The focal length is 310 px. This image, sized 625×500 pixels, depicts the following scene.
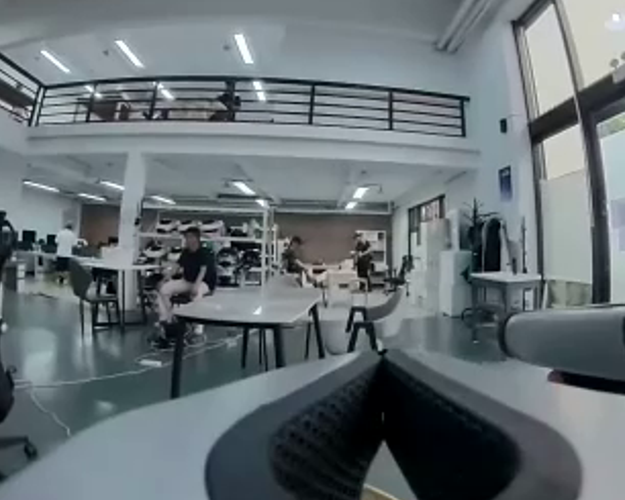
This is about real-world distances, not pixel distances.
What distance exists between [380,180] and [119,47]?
6.111 metres

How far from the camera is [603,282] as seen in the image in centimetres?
217.4

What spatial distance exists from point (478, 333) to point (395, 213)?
143.88 inches

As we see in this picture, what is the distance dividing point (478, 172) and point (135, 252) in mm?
5038

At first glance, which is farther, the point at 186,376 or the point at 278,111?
the point at 278,111

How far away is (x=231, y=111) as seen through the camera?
4.208 meters

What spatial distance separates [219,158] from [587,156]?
468.9 cm

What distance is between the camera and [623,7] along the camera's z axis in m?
1.403

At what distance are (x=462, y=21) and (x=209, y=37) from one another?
4651mm

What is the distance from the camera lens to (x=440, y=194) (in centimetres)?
542.1

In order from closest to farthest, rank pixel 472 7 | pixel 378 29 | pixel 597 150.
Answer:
pixel 597 150
pixel 472 7
pixel 378 29

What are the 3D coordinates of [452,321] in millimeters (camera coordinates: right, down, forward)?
(1854, 1020, 3873)

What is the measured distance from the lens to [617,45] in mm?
1614

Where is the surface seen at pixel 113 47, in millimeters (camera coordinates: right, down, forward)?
(-4409, -4005, 5310)

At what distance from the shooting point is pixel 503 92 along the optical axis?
3260 mm

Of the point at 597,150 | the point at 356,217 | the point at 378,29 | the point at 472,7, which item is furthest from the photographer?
the point at 356,217

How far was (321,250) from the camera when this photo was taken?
6067 millimetres

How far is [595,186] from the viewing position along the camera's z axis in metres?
2.180

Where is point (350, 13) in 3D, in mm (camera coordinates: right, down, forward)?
(452, -3744, 4011)

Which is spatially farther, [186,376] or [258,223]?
[258,223]

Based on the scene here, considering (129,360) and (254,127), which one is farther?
(254,127)

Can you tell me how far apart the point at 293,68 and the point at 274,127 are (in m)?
1.279

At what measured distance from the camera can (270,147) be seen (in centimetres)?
413.8
